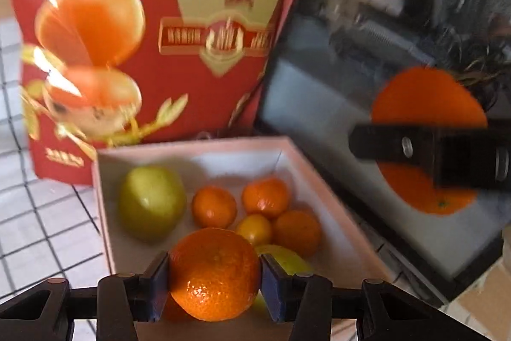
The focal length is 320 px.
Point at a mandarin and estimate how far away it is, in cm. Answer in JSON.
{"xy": [215, 276], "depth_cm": 12.3}
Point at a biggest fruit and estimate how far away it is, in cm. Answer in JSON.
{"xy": [151, 209], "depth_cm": 25.0}
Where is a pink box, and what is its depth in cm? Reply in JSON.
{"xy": [229, 163], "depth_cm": 31.6}
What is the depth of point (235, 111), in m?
0.325
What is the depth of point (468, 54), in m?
0.210
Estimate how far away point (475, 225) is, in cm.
22.2
